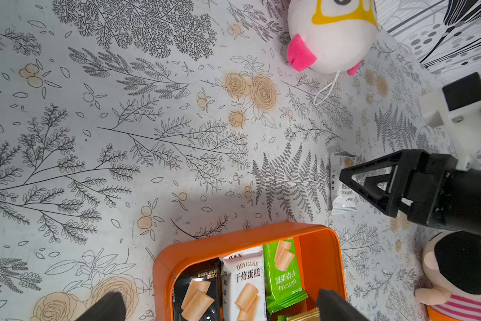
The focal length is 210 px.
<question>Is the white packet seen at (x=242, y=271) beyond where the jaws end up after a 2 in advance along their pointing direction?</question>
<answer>yes</answer>
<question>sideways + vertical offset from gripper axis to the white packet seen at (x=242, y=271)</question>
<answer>Move 0.024 m right and 0.070 m down.</answer>
